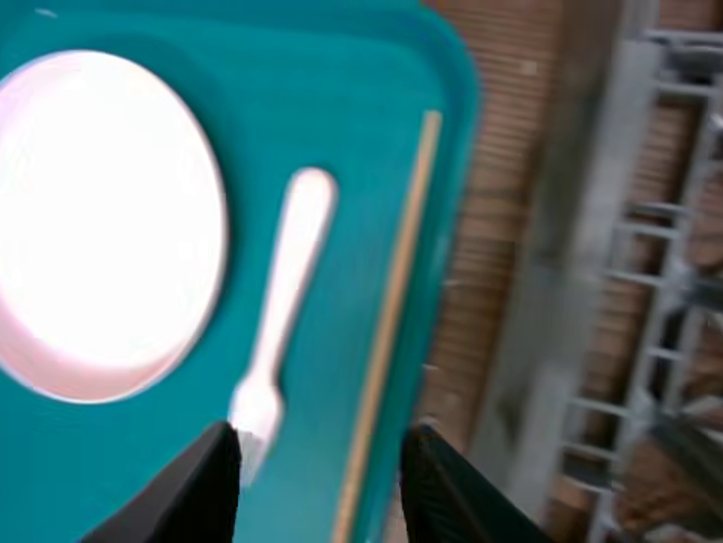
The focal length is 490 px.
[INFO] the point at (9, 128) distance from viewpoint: 265 millimetres.
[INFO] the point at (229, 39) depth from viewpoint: 244 millimetres.
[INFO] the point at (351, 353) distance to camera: 237 millimetres.
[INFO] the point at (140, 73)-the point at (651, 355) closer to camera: The point at (651, 355).
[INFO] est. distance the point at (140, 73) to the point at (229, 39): 48 millimetres.
